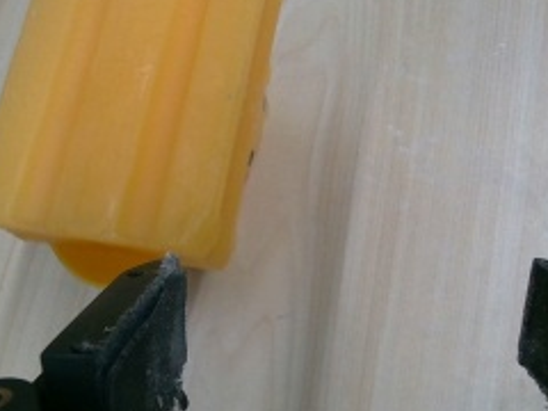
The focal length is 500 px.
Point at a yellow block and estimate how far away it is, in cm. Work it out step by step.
Position in the image: (124, 135)
Endpoints: (6, 88), (252, 149)
Span in the image = sqrt((252 - 6)**2 + (149 - 88)**2) = 253 px
Real span ~ 7.2 cm
Depth = focal length * real span / span in the image = 500 * 7.2 / 253 = 14.2 cm
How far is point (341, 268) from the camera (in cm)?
21.3
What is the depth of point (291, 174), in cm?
22.3
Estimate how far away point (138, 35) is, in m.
0.14
